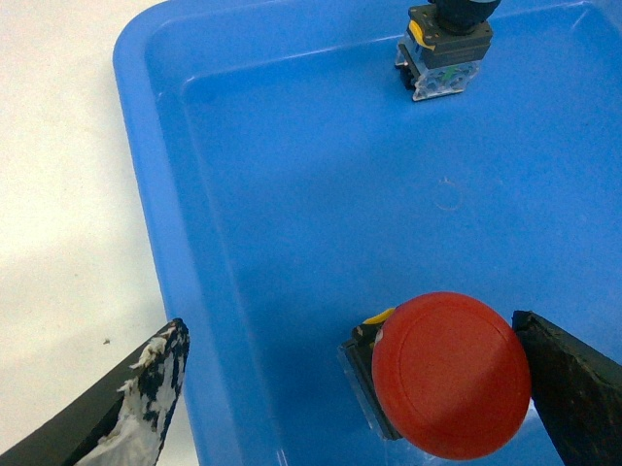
The real-world distance between the red button near (452, 374) and the shallow blue tray near (292, 194) is approximately 0.12 m.
The distance between the lens and the red button near (452, 374) is 0.09 m.
The range from the camera to the spot at pixel (275, 208) is 0.18 m.
